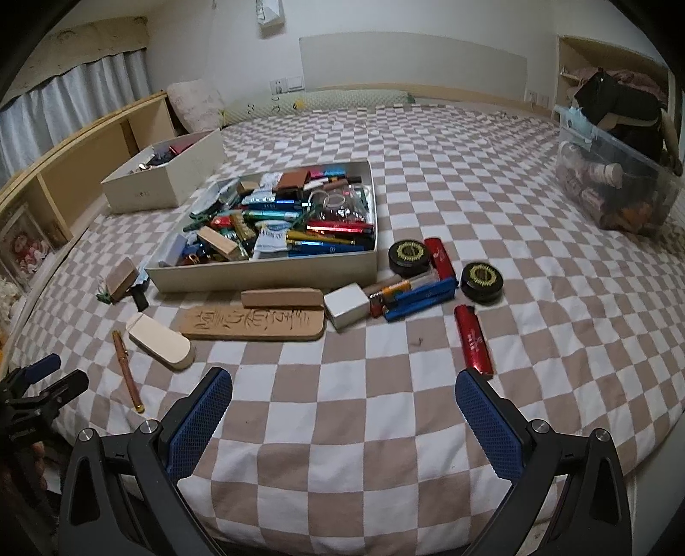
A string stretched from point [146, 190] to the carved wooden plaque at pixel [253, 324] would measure 53.1 cm.
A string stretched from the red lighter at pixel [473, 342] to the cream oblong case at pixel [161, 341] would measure 32.0 cm.
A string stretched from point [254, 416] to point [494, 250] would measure 33.3 cm.
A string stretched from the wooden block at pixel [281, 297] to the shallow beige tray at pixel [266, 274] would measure 3.4 cm.
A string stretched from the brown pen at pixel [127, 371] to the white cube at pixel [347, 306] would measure 26.3 cm.
